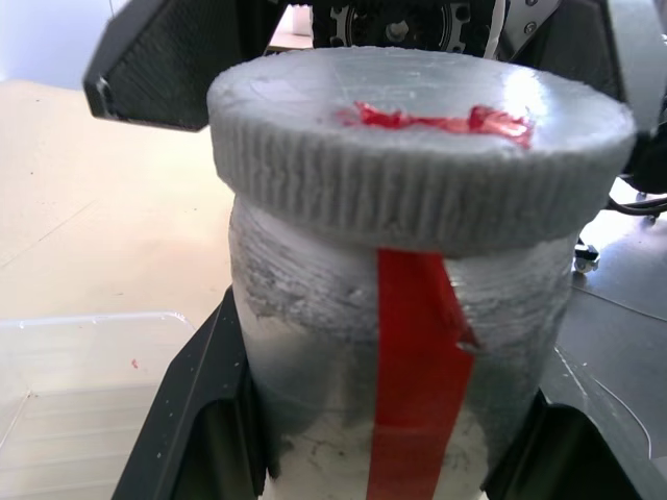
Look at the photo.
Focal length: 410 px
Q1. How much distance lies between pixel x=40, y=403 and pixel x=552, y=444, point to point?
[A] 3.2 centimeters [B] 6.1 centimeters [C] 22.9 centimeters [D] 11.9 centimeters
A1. C

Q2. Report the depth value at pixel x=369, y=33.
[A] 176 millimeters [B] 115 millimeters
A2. B

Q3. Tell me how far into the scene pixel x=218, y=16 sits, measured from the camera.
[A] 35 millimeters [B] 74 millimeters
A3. B

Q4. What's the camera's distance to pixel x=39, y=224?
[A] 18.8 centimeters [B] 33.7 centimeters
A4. B

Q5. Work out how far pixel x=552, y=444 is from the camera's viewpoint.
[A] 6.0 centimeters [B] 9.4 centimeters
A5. A

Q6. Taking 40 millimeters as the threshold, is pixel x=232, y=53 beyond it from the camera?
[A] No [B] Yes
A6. B

